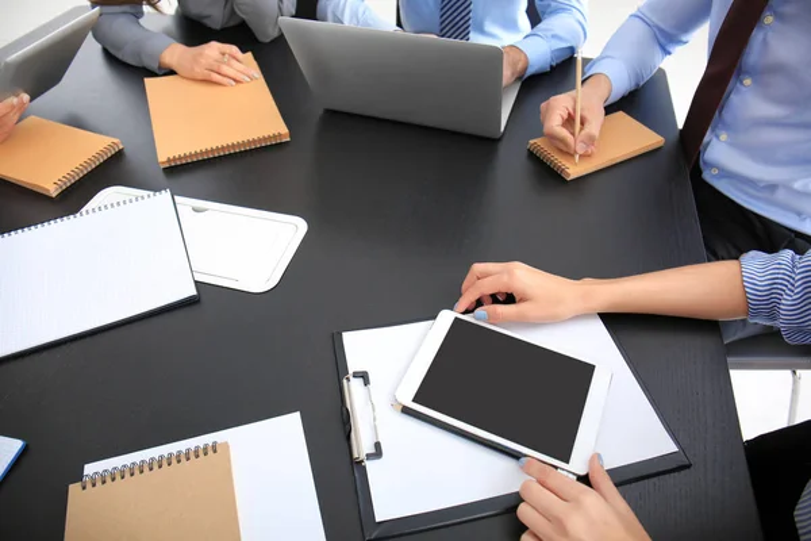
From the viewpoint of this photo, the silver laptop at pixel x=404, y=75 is 43.5 inches away.
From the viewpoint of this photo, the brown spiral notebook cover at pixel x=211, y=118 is 46.4 inches away.
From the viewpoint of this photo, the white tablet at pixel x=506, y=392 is 32.5 inches away.
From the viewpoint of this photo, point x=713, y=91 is 45.0 inches away.
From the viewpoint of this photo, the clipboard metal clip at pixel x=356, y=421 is 31.6 inches away.
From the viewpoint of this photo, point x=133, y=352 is 34.9 inches away.
